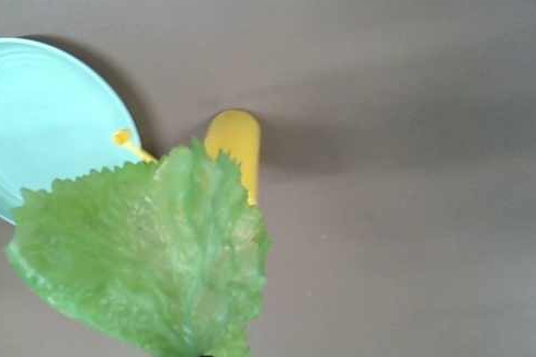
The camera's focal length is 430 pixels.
gripper aperture needed for the crinkly green lettuce leaf @ (147, 252)? Answer in a sentence.
Answer:
I'd put it at 8.8 cm.
How far off is the mint-green plate @ (25, 116) from whoever took this picture? Answer in a sentence.
Answer:
That's 40.1 cm.
